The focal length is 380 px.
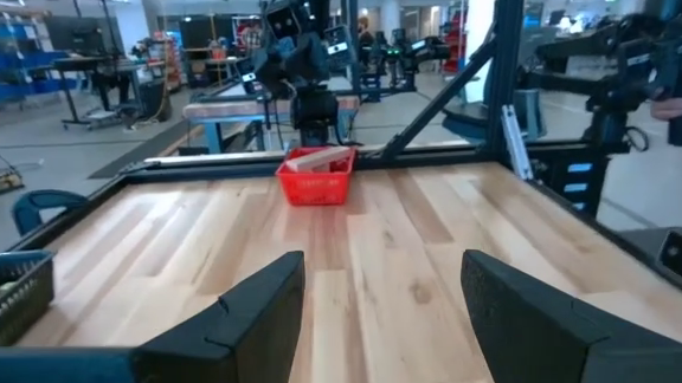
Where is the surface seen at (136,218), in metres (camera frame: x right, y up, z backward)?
(-0.321, -0.042, -0.610)

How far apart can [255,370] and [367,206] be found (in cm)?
53.9

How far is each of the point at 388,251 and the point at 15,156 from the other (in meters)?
4.174

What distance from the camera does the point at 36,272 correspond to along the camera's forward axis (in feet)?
1.230

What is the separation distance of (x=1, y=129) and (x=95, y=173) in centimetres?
218.6

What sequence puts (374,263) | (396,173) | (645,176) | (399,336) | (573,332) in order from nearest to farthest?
(573,332) → (399,336) → (374,263) → (396,173) → (645,176)

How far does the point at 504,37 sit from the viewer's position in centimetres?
70.2

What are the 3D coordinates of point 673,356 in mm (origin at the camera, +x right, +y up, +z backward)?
(39, -20, -43)

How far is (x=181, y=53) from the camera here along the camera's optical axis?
4041mm

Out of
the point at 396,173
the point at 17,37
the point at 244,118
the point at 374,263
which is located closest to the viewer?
the point at 374,263

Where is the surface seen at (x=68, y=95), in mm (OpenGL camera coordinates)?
(-2782, 982, -4006)

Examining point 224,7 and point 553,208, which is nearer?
point 553,208

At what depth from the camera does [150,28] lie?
391.9 centimetres

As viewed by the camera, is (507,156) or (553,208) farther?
(507,156)

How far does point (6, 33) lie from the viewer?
3.518 m

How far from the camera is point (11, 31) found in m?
3.539

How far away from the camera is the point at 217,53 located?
407.4 cm

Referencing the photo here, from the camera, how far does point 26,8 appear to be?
3590 mm

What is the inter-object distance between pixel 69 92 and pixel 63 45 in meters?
0.461

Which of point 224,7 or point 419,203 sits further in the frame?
point 224,7

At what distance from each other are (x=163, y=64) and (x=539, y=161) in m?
3.992

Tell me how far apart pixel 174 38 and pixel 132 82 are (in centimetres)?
61.8

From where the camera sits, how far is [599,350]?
0.179 feet
